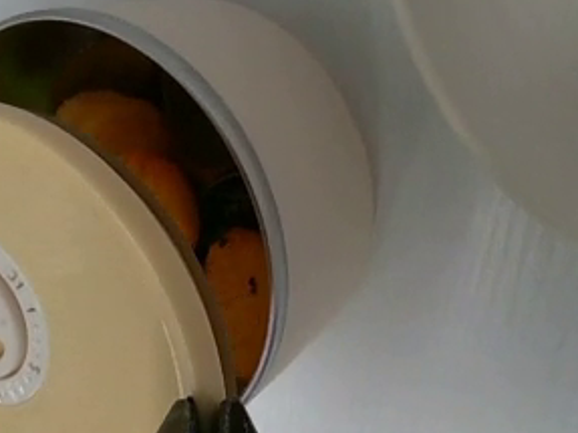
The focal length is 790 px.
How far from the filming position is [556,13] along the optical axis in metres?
0.187

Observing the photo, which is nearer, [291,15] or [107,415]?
[107,415]

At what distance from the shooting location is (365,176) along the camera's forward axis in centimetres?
22.0

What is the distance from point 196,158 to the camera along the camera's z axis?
20.8cm

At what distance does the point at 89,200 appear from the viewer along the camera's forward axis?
0.140 m

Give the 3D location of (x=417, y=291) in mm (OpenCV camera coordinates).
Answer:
(37, 22, 231)

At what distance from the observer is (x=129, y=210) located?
139mm

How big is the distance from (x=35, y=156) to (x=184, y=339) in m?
0.043

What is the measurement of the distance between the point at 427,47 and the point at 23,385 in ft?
0.385

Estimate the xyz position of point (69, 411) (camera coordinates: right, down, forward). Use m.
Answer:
(-0.047, 0.041, 0.161)

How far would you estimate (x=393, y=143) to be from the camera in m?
0.221

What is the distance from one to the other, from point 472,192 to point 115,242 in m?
0.110

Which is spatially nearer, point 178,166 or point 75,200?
point 75,200

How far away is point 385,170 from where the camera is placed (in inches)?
8.83

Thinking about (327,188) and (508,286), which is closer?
(327,188)

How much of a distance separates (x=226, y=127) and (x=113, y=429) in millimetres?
67

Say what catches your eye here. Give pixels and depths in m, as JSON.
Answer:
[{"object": "lunch box", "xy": [299, 194], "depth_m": 0.183}, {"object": "lid", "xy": [5, 345], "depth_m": 0.165}]

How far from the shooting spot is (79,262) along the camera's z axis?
14.6cm
